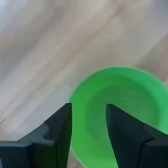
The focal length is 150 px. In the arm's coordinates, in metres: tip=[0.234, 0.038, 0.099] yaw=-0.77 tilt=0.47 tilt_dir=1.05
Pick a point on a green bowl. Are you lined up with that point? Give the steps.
Green bowl: pixel (132, 109)
Spot straight below the gripper: (94, 106)
Offset right in the image ≈ 0.054 m
Offset up in the image ≈ -0.004 m
Image right, in the arm's axes = (cos(yaw), sin(yaw)) = (cos(-0.77), sin(-0.77)) = (0.718, -0.696)
Image up, in the arm's axes = (-sin(yaw), cos(yaw)) = (0.696, 0.718)
Move = offset right × image right + offset up × image up = 0.054 × (0.718, -0.696) + (-0.004) × (0.696, 0.718) = (0.036, -0.040) m
Goal = tip + move = (0.234, 0.038) + (0.036, -0.040) = (0.270, -0.002) m
Distance to move = √(0.036² + (-0.040)²) = 0.054 m
Lined up (within 0.02 m)? 0.054 ≥ 0.02, so no
